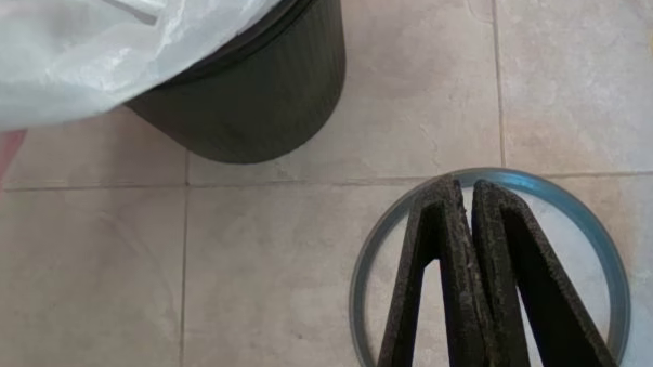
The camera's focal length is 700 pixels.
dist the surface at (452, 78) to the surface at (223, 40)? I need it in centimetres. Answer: 31.9
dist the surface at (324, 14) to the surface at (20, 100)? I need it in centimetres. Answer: 19.3
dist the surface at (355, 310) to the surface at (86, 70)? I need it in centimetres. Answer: 32.8
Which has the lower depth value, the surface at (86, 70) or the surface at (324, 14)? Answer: surface at (86, 70)
